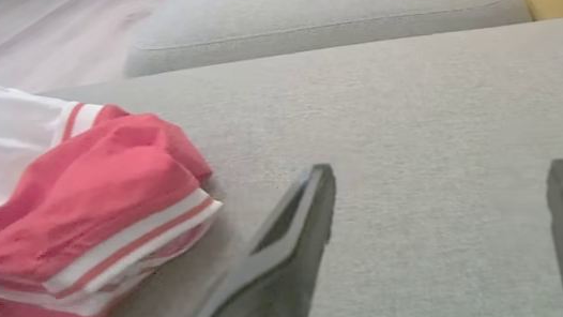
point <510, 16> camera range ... 66 centimetres
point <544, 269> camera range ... 21 centimetres
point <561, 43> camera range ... 39 centimetres
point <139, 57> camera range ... 75 centimetres
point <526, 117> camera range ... 30 centimetres
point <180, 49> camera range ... 73 centimetres
